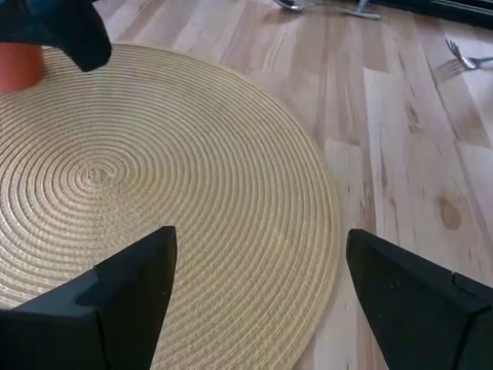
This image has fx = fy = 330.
Operator: Give the depth of the orange plastic cup relative to the camera. [inches] Round it. Say it as you would aloud.
Robot: Eleven inches.
Operator: Which direction, up or down in its own view, must the hand go to point right at the orange plastic cup?
Robot: Up.
Operator: With respect to the gripper, is the orange plastic cup located on the left or on the right?
Robot: Left.
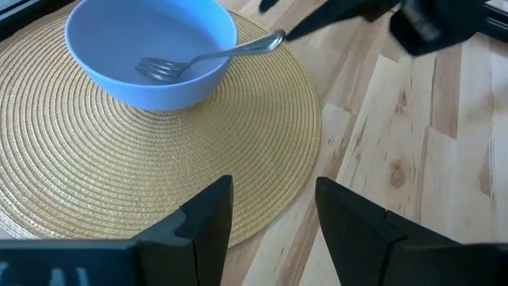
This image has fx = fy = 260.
Operator: Give the depth of the pale blue bowl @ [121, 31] relative to the camera. [inches] Round it. Say it as you would aloud.
Robot: Eleven inches.
Operator: Which direction, up or down in its own view, must the hand go to point right at the silver fork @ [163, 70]?
Robot: Up.
Operator: With respect to the gripper, is the round woven placemat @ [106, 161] located on the left or on the right?
Robot: Left.
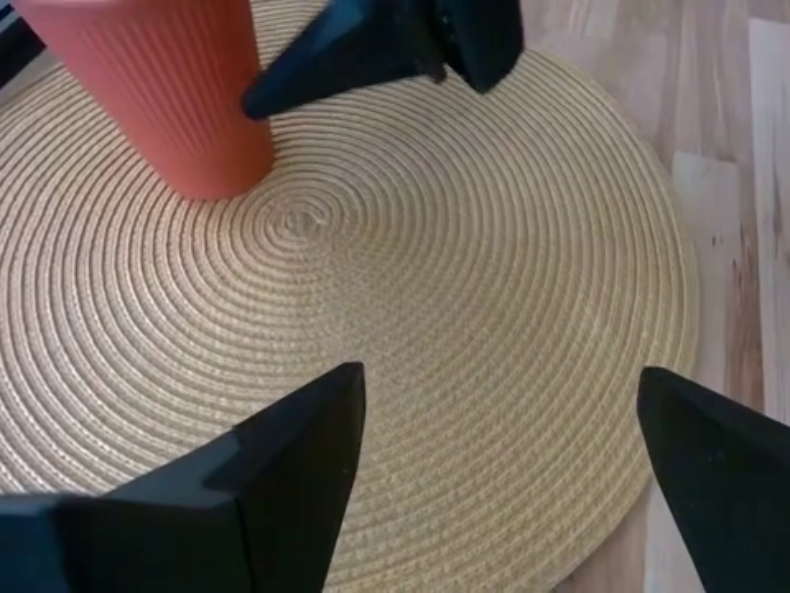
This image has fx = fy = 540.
Operator: Give the depth of the orange plastic cup relative to the camera. [inches] Round it. Say it as you would aloud.
Robot: Seven inches.
Operator: Which direction, up or down in its own view, must the hand go to point right at the orange plastic cup?
Robot: Up.
Operator: With respect to the gripper, is the orange plastic cup located on the left or on the right?
Robot: Left.
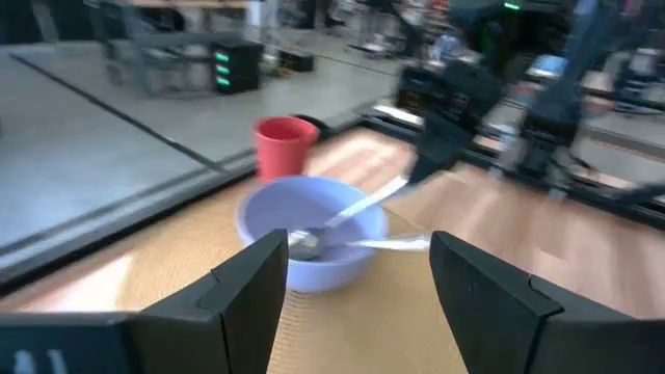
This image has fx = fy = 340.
Operator: Give the depth of the red cup relative to the camera. [inches] Round it. Say it as you would aloud.
Robot: Eighteen inches.
Operator: With respect to the gripper, is the red cup located on the left or on the right?
Robot: Left.
